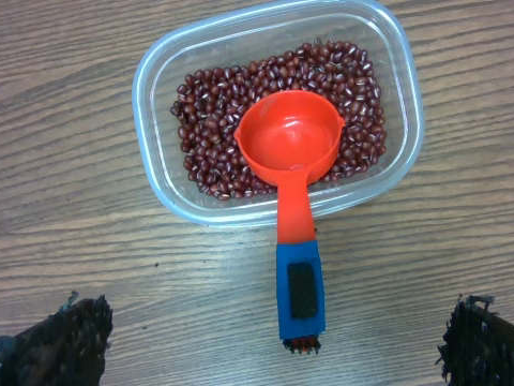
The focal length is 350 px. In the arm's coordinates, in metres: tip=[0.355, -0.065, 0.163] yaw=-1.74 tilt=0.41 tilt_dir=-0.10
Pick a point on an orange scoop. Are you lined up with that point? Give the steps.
Orange scoop: at (287, 135)
Where the gripper would land: (288, 258)
Error right in the picture: about -0.002 m
Error up in the picture: about 0.070 m
Picture right, in the arm's axes = (cos(yaw), sin(yaw)) = (cos(-1.74), sin(-1.74)) = (-0.168, -0.986)
Picture up, in the arm's axes = (-sin(yaw), cos(yaw)) = (0.986, -0.168)
Move = error right * picture right + error up * picture up = -0.002 * (-0.168, -0.986) + 0.070 * (0.986, -0.168) = (0.069, -0.010) m
Target = tip + move = (0.355, -0.065) + (0.069, -0.010) = (0.424, -0.075) m
Length of the move = sqrt(0.069^2 + (-0.010)^2) = 0.070 m
Lined up (within 0.02 m)? 0.070 >= 0.02, so no
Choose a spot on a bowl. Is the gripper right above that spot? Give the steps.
Bowl: at (246, 35)
Where the gripper would land: (288, 258)
Error right in the picture: about -0.026 m
Error up in the picture: about 0.123 m
Picture right, in the arm's axes = (cos(yaw), sin(yaw)) = (cos(-1.74), sin(-1.74)) = (-0.168, -0.986)
Picture up, in the arm's axes = (-sin(yaw), cos(yaw)) = (0.986, -0.168)
Move = error right * picture right + error up * picture up = -0.026 * (-0.168, -0.986) + 0.123 * (0.986, -0.168) = (0.126, 0.005) m
Target = tip + move = (0.355, -0.065) + (0.126, 0.005) = (0.481, -0.060) m
Length of the move = sqrt(0.126^2 + 0.005^2) = 0.126 m
Lined up (within 0.02 m)? 0.126 >= 0.02, so no
